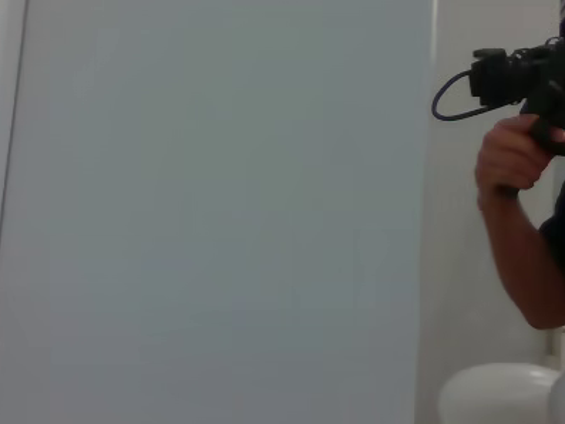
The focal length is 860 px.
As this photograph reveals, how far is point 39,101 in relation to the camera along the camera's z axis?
82.7cm

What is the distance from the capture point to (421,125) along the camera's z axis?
0.797 metres

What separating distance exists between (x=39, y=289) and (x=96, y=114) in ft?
0.577

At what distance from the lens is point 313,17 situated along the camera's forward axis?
2.658 ft

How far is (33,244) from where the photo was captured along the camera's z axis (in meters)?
0.816

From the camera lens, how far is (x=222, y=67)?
815mm

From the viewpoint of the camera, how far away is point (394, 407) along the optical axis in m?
0.782

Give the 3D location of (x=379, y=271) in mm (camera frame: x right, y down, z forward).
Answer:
(87, 53, 792)

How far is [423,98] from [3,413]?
485 millimetres

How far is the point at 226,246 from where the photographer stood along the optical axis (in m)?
0.803

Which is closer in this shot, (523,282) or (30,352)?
(30,352)

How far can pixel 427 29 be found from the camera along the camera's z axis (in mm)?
799

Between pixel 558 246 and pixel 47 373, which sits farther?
pixel 558 246

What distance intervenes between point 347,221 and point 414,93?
0.132 meters

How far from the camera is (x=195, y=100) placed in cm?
81.6

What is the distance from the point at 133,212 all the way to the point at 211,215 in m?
0.075

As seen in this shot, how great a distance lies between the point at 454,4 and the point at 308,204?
90.7cm

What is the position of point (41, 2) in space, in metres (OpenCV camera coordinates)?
(-0.235, -0.206, 0.833)

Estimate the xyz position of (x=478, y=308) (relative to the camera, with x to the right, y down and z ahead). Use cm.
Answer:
(31.3, 15.4, 142.3)

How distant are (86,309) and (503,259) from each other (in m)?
0.500
